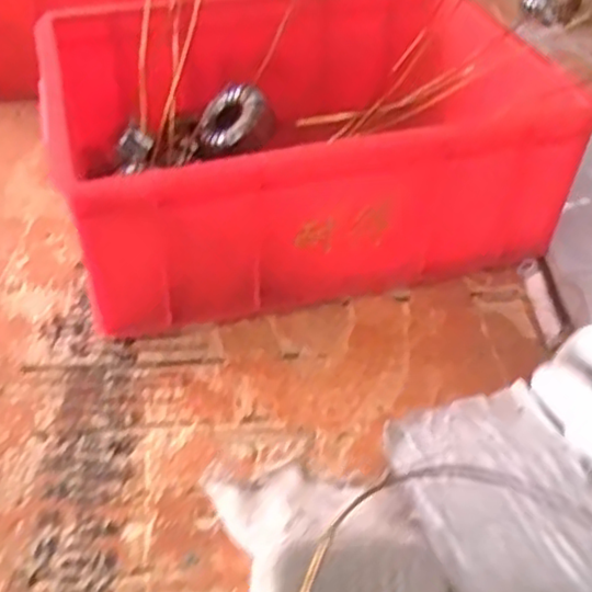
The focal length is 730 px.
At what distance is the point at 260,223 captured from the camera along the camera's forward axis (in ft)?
1.735

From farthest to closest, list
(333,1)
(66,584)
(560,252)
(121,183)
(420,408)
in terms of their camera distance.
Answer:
1. (333,1)
2. (560,252)
3. (420,408)
4. (121,183)
5. (66,584)

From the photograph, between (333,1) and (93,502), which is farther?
(333,1)

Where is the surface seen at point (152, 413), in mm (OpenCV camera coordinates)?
(-102, 84, 513)

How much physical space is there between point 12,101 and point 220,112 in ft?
1.004

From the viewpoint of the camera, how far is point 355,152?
0.502m

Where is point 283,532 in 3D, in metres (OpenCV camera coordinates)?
(-0.006, 0.111, 0.343)

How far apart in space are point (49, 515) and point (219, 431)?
0.403 ft

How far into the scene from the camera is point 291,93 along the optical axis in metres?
0.762

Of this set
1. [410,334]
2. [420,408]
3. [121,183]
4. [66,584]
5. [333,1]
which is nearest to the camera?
[66,584]

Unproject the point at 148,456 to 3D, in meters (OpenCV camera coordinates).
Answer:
(-0.099, 0.108, 0.487)

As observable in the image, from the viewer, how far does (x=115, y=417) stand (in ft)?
1.670

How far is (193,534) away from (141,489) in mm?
47

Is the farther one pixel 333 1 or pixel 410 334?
pixel 333 1

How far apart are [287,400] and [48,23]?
15.58 inches

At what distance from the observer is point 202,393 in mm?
527

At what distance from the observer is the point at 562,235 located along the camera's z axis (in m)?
0.660

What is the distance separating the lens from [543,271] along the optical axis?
2.012 feet

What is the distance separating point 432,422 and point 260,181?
0.674ft

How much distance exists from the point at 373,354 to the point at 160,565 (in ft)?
0.726

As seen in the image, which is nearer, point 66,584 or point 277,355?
point 66,584

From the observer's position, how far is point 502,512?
1.518 feet

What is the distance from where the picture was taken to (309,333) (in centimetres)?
57.6
